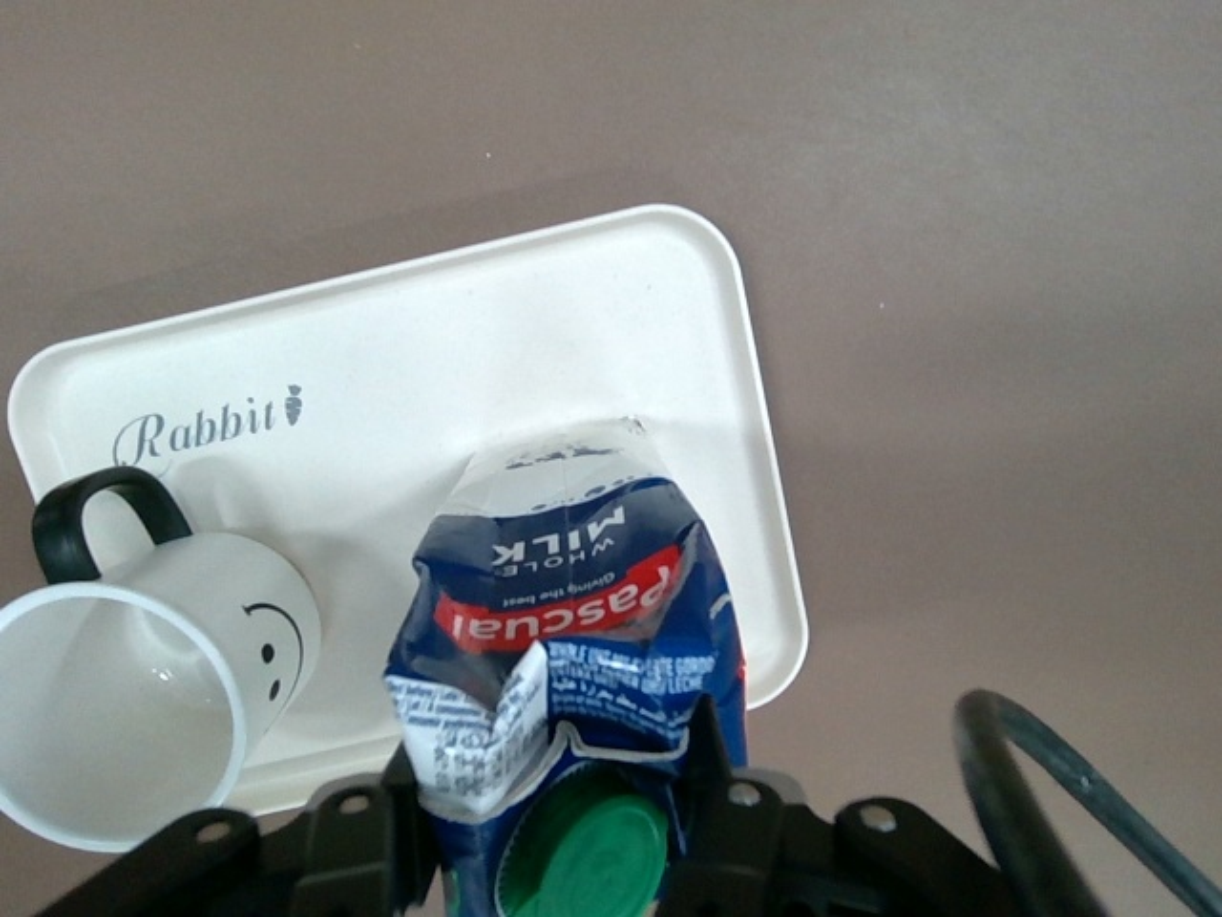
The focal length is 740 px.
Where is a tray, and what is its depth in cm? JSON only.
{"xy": [312, 419], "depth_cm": 30.7}
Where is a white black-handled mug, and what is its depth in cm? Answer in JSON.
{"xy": [146, 669], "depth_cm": 30.3}
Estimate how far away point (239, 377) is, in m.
0.304
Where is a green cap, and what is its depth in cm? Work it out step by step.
Position in the image: (587, 851)
Edge pixels: (510, 841), (665, 841)
Span in the image = 665 - 510 = 155 px
Physical span ~ 2.7 cm
Depth = focal length * physical span / span in the image = 740 * 2.7 / 155 = 12.9 cm
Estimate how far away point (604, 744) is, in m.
0.133
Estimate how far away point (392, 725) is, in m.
0.337
